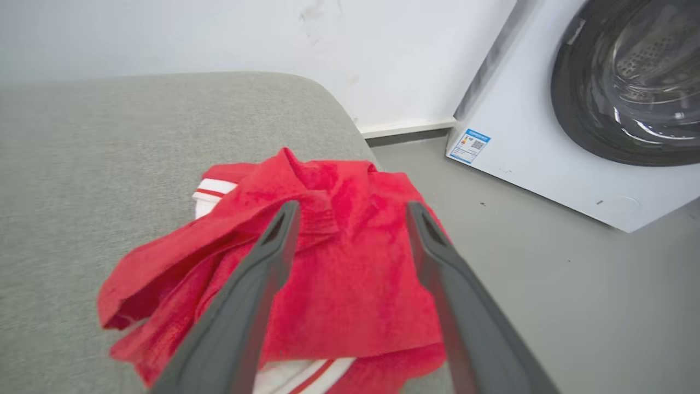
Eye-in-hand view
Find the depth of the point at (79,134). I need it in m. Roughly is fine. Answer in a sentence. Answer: The distance between the lens and the point at (79,134) is 0.23 metres.
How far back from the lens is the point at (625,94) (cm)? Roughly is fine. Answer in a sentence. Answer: The point at (625,94) sits 56 centimetres from the camera.
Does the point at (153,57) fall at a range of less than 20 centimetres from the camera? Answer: no
